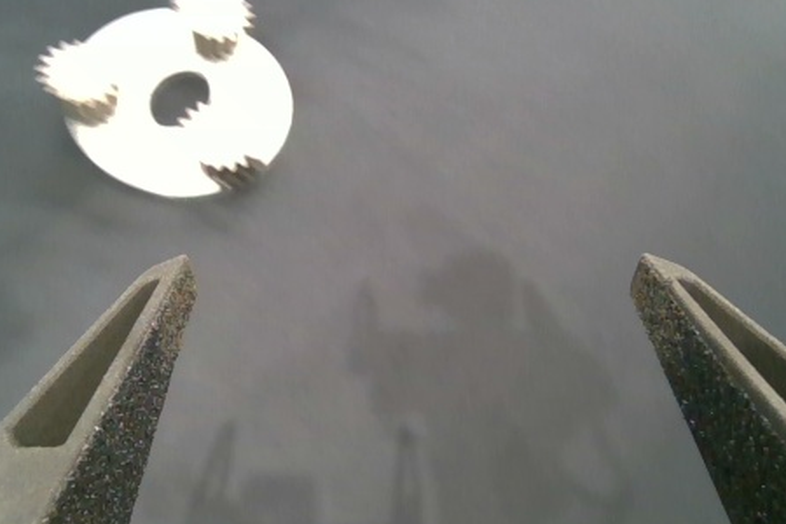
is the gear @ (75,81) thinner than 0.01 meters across no
